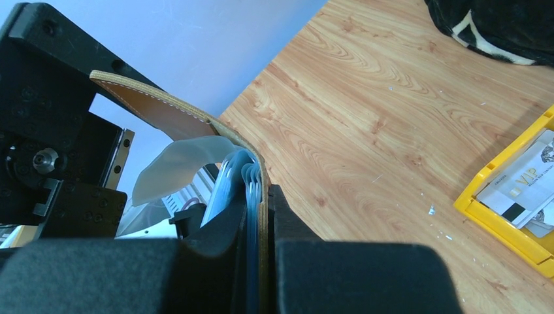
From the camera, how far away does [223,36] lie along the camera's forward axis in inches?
24.16

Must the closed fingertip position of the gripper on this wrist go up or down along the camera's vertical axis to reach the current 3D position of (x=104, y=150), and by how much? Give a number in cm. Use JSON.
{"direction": "up", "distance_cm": 2.3}

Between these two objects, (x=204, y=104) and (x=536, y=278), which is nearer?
(x=536, y=278)

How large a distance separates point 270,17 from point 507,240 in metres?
0.603

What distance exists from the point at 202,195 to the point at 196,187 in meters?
0.030

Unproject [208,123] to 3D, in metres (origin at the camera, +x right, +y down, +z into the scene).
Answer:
(-0.027, -0.013, 0.115)

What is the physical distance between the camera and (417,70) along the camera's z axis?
508 mm

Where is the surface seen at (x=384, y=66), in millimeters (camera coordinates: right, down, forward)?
(213, -172, 542)

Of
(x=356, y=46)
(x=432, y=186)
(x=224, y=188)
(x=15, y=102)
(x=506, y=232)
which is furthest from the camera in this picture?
(x=356, y=46)

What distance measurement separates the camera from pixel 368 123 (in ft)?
1.687

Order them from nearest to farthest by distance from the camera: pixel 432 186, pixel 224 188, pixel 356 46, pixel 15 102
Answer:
pixel 224 188 < pixel 15 102 < pixel 432 186 < pixel 356 46

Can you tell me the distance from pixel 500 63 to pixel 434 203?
0.255 m

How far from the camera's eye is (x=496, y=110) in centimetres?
42.8

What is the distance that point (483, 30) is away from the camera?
0.434m

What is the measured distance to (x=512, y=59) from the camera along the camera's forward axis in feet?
1.422

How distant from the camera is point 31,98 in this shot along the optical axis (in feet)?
0.454

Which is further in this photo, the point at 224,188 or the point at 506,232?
the point at 506,232

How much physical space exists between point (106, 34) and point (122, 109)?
0.148 metres

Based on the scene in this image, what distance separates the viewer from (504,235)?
341 mm

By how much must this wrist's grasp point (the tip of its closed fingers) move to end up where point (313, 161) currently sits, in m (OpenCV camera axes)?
(0.081, -0.007, 0.386)

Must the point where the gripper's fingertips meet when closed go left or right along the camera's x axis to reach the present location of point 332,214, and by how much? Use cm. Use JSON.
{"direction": "right", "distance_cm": 10.5}

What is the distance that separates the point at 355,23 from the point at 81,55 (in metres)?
0.595

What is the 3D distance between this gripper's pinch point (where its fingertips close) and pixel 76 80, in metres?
0.120

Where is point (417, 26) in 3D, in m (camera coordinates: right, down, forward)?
(0.278, -0.250, 0.541)

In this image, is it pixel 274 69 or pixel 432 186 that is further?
pixel 274 69

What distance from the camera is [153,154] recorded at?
692 millimetres

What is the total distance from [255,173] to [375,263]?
7.7 cm
